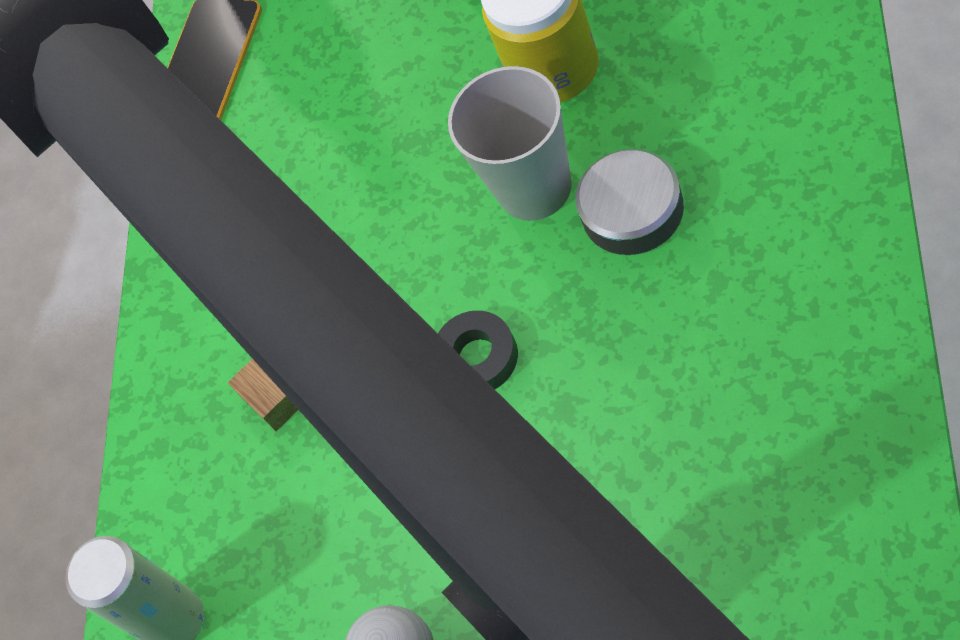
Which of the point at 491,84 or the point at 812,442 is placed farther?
the point at 491,84

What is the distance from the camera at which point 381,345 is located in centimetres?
49.8

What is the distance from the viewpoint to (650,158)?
1.264m

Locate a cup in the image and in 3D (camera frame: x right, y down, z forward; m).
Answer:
(509, 130), at (0.025, -0.158, 1.300)

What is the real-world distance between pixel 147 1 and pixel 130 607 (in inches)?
65.57

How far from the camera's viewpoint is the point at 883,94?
127.7 cm

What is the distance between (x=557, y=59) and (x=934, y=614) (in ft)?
1.756

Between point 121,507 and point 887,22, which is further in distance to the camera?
point 887,22

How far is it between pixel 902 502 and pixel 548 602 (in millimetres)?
721

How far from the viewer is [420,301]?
1.299 m

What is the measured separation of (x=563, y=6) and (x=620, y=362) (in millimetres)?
292

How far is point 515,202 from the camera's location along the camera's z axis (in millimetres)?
1274

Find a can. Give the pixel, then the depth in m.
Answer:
[630,201], 1.251 m

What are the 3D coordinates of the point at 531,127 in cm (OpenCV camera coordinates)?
(4.3, -16.1, 129.8)

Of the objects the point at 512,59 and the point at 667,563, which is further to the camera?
the point at 512,59

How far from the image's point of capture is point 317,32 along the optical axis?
1.458 metres

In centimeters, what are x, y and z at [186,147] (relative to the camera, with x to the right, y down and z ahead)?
(-10.1, -5.9, 53.6)

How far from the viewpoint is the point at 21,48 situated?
1.833 feet

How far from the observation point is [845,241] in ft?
4.025
